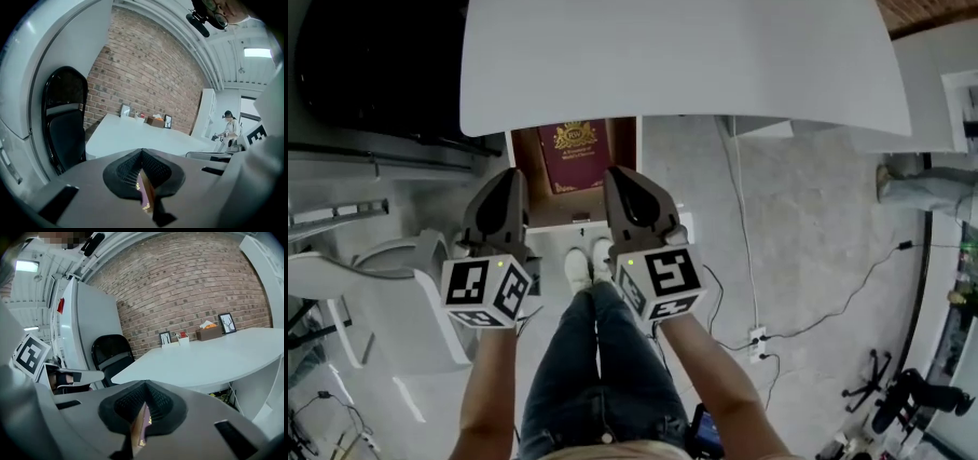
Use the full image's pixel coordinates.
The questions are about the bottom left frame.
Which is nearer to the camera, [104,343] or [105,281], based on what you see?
[104,343]

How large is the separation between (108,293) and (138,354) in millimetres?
1018

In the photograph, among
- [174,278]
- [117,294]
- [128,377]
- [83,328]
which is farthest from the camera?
[117,294]

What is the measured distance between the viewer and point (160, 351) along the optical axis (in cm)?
57.5

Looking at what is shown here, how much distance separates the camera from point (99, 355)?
1.590ft

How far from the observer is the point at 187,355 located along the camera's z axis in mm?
341

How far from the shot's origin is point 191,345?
0.482 metres

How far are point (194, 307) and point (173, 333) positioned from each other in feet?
1.063

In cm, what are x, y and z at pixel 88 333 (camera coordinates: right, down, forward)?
(-39.6, -9.3, 47.0)

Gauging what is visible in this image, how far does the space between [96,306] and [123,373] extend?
2.030 ft

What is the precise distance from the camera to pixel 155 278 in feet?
2.068

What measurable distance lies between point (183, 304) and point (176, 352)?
49.7 cm

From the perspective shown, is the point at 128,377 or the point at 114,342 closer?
the point at 128,377

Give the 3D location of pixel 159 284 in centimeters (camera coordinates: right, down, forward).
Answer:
(17.9, -65.3, 63.2)

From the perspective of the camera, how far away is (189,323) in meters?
0.601

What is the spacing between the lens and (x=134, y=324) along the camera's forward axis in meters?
0.845

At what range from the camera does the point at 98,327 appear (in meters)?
0.558

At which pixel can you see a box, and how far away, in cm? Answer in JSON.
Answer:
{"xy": [208, 333], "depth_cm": 44.6}

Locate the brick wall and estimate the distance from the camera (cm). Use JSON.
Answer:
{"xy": [186, 284], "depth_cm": 52.3}
